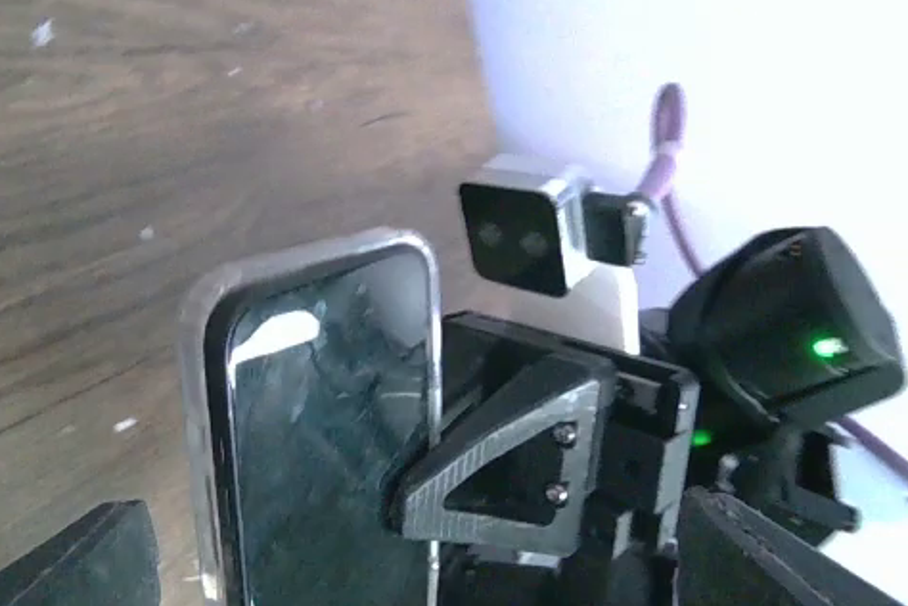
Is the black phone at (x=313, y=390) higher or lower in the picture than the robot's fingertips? The black phone at (x=313, y=390) is higher in the picture.
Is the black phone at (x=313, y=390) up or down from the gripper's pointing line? Shift down.
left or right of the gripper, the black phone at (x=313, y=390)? Easy: left.
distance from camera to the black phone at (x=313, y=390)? Estimated at 177 mm.
